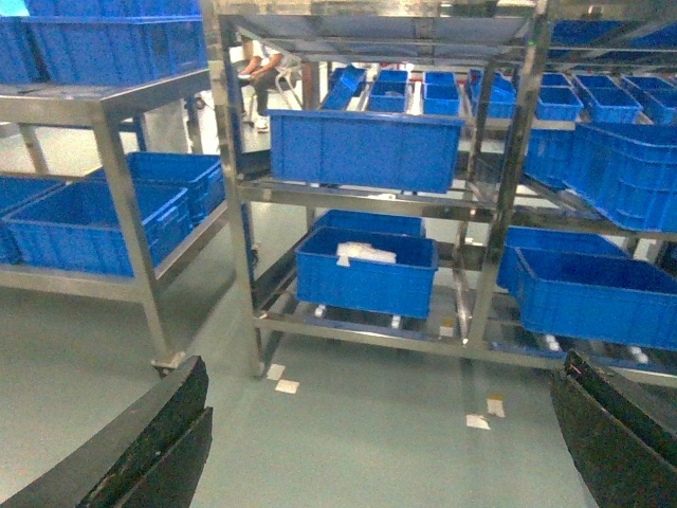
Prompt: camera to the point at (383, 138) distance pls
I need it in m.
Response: Approx. 1.00 m.

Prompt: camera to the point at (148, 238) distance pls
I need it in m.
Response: Approx. 1.23 m.

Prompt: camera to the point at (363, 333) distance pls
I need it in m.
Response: Approx. 1.23 m.

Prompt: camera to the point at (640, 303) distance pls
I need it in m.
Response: Approx. 1.15 m.

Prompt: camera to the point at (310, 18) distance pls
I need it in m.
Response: Approx. 0.90 m.

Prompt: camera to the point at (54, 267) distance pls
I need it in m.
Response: Approx. 1.27 m.

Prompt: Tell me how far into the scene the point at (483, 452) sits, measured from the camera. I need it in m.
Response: Approx. 1.20 m.

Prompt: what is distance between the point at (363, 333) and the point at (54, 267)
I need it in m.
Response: Approx. 0.94 m.

